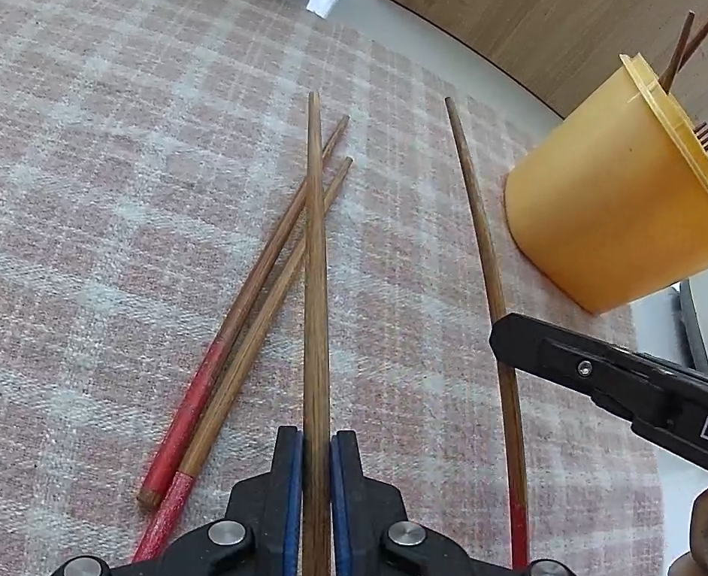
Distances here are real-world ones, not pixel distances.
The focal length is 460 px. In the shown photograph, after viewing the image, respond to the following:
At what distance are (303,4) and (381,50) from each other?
0.07m

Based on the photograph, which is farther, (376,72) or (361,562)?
(376,72)

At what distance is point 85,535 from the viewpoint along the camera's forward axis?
0.352 ft

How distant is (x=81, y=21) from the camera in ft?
0.63

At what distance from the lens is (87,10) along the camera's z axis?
0.20 m

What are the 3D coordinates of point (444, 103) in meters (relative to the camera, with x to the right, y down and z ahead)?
(0.072, -0.145, 0.339)

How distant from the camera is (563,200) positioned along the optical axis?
26.1 centimetres

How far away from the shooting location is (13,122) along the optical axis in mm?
149

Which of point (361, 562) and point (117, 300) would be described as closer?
point (361, 562)

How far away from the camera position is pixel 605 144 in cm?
23.2

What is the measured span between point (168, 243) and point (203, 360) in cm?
4.9

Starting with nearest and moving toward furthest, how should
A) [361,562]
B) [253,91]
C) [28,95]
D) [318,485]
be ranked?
[361,562] < [318,485] < [28,95] < [253,91]

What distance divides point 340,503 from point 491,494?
0.463ft

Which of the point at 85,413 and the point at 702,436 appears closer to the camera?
the point at 702,436

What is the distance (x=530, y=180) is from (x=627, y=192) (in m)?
0.07

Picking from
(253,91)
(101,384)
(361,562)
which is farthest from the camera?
(253,91)

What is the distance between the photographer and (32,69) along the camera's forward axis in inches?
6.43

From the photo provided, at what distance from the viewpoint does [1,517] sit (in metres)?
0.10

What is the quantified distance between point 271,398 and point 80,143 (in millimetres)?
132

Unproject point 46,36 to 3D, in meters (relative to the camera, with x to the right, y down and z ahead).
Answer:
(-0.153, -0.136, 0.175)

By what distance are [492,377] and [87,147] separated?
8.66 inches

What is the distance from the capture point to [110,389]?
132mm

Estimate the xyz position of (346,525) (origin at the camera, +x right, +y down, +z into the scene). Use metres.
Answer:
(-0.001, 0.044, 0.078)
